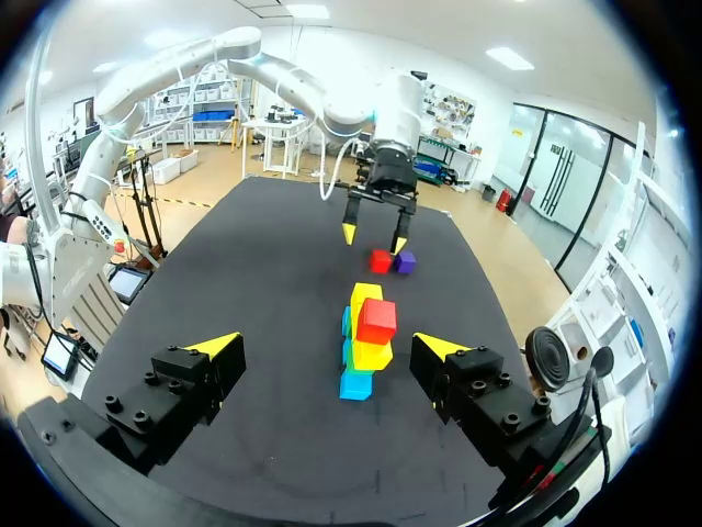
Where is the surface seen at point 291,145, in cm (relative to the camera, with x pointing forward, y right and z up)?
(256.5, -55.9, 135.2)

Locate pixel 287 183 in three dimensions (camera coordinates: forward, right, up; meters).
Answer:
(0.666, -0.148, 0.219)

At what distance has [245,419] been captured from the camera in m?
0.190

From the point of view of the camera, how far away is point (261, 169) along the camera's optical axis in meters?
2.760

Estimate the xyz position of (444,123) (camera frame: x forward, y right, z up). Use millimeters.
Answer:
(3365, 1942, 2401)

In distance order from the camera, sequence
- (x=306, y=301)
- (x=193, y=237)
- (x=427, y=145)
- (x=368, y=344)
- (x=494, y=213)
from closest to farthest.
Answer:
1. (x=368, y=344)
2. (x=306, y=301)
3. (x=193, y=237)
4. (x=494, y=213)
5. (x=427, y=145)

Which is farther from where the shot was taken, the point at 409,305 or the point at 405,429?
the point at 409,305

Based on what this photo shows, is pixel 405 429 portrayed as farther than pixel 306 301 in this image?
No

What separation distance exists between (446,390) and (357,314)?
179mm

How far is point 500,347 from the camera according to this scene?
0.308 m

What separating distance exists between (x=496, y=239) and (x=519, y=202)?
1935 millimetres

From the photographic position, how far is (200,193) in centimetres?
206.4

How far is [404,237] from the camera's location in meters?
0.435

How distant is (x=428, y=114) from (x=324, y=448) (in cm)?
445.0

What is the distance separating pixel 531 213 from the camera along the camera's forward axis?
3.029 metres

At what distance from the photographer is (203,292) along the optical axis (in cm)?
31.3

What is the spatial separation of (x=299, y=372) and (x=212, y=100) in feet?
14.990

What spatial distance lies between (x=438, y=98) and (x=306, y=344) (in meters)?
4.420

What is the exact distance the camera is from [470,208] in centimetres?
303.4

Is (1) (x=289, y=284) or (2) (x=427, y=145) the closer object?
(1) (x=289, y=284)

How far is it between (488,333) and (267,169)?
9.595ft

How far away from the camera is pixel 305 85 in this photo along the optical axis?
0.364 meters

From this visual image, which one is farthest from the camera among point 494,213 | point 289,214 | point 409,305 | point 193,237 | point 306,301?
point 494,213
